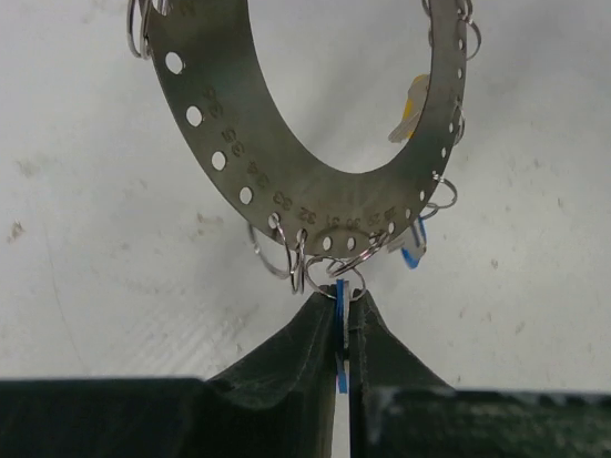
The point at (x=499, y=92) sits 35.6 centimeters from the camera.
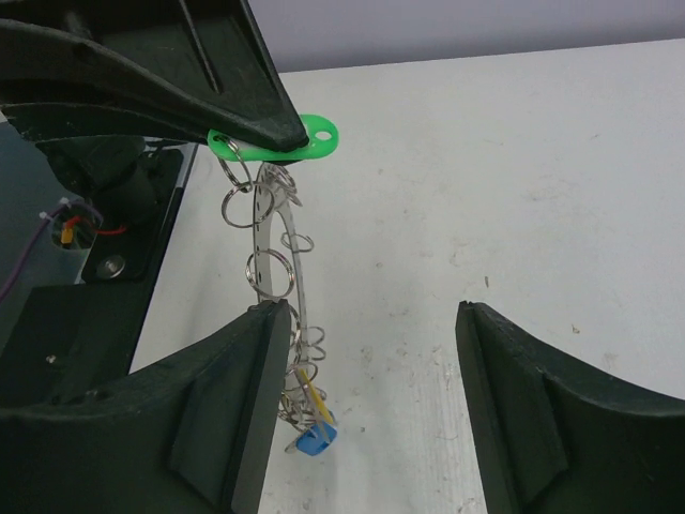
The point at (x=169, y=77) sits 17.7 centimeters from the camera.
